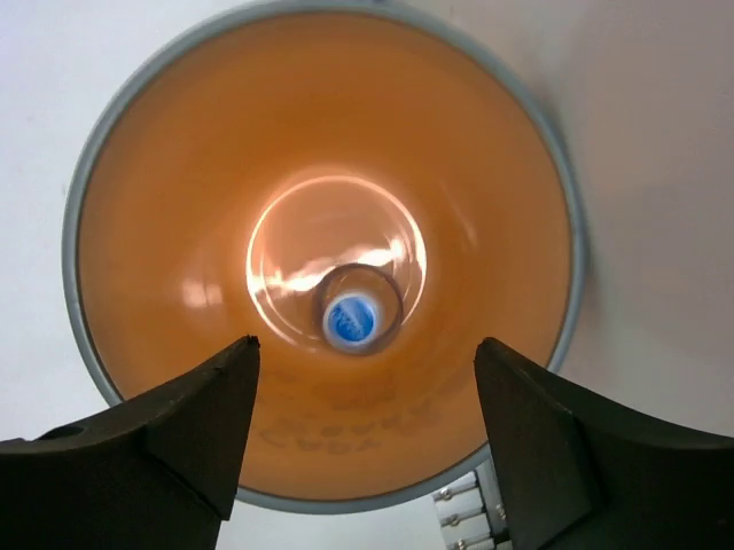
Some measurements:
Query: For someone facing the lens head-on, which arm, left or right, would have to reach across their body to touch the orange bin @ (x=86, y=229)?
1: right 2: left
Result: 2
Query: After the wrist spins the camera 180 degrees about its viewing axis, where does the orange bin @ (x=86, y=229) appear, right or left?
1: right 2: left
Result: 1
